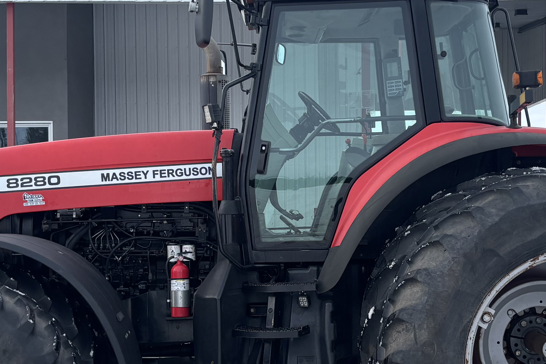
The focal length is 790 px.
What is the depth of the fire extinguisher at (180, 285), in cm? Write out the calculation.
Opposite edges: (180, 244), (180, 317)
Actual size ≈ 33.7 cm
Apparent size = 317 − 244 = 73 px
Distance from the camera = focal length × actual size / apparent size = 790 × 33.7 / 73 = 364.7 cm
